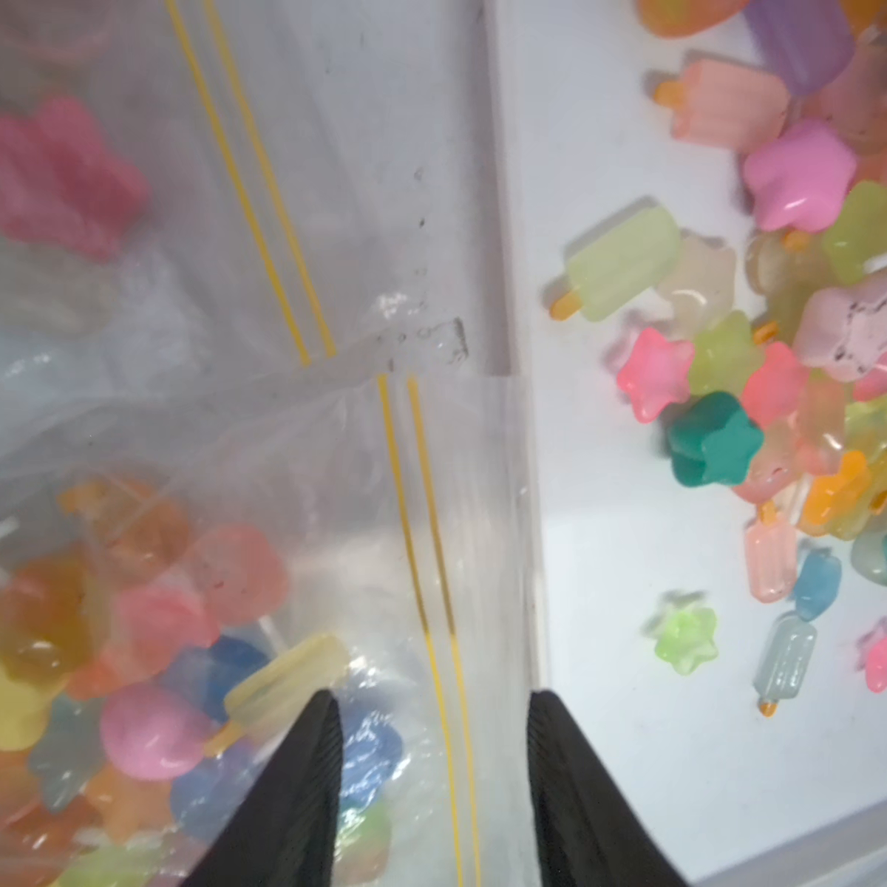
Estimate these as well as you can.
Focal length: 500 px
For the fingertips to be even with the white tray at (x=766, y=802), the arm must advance 4.9 centimeters.
